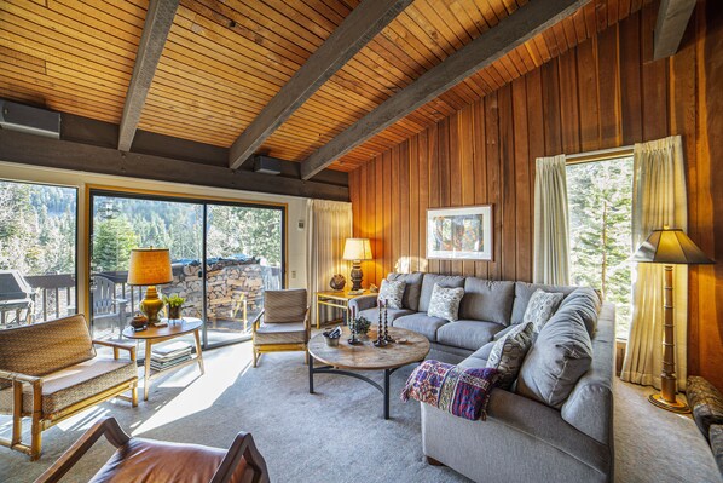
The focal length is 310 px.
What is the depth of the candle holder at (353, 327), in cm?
290.6
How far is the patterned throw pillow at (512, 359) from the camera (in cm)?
181.7
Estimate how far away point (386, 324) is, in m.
2.93
